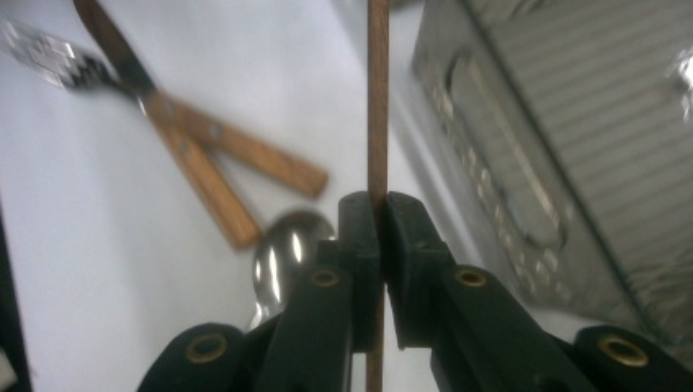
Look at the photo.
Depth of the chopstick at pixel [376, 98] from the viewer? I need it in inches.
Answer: 3.4 in.
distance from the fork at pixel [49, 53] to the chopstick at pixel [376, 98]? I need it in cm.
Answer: 22.5 cm.
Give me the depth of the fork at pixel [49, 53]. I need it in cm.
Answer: 20.6 cm.
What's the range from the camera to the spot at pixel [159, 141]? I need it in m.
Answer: 0.195 m.
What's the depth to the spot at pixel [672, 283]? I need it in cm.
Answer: 17.2 cm.
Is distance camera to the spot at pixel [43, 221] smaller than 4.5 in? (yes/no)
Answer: No.
